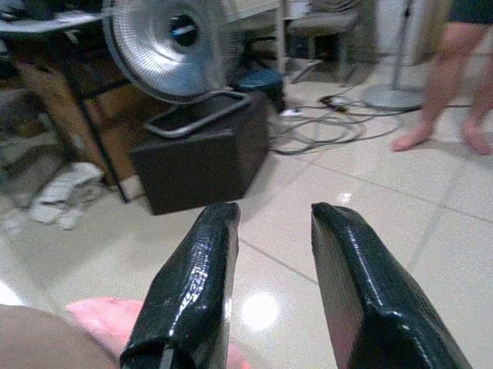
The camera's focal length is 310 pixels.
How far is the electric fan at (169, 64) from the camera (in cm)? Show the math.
True span ≈ 39.6 cm
Opposite edges: (122, 71), (241, 54)
Span in the image = √((241 − 122)² + (71 − 54)²) = 120 px
Depth = focal length × true span / span in the image = 310 × 39.6 / 120 = 102.3 cm
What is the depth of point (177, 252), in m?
0.070
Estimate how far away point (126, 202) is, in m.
1.208
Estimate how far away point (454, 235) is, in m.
0.944
